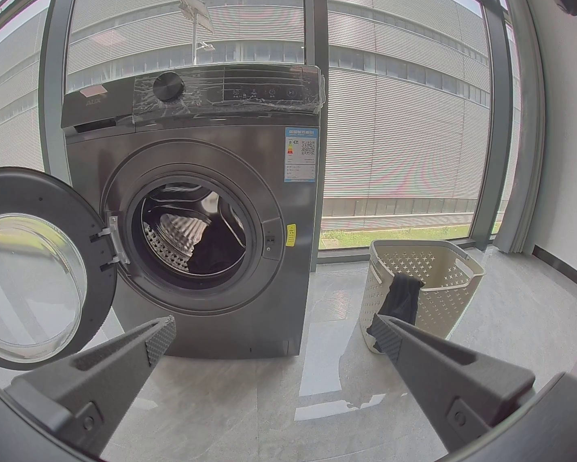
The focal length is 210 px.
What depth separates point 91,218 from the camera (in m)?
0.342

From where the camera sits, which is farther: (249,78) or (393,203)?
(393,203)

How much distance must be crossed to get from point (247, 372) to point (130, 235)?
556mm

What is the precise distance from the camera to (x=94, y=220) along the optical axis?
34.9 cm

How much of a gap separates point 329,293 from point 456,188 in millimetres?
1188

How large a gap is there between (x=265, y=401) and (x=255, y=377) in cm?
9.1

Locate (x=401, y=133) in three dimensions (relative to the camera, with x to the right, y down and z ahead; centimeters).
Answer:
(64.6, -53.3, 104.2)

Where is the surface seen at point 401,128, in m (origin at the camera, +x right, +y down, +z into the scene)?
(0.646, -0.561, 1.027)

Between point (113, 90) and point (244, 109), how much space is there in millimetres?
289

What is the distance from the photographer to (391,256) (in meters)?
0.789

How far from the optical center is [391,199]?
1.216 meters

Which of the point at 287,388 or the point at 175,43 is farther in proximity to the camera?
the point at 175,43

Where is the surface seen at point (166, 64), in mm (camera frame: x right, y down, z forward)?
(-582, -805, 733)

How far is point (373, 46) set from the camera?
2.671 ft

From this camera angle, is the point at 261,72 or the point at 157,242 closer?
the point at 261,72

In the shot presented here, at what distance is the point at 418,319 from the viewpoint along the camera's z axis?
1.977 feet

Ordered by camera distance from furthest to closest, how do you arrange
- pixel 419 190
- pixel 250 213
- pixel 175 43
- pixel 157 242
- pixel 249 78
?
pixel 419 190 > pixel 175 43 > pixel 157 242 > pixel 250 213 > pixel 249 78

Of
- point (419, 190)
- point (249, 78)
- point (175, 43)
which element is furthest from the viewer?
point (419, 190)

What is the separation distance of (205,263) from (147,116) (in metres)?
0.422

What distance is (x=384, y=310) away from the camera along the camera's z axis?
0.577 meters

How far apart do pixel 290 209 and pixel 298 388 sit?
56.1cm

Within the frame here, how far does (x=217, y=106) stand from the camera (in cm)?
33.8

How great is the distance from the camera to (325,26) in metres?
0.693
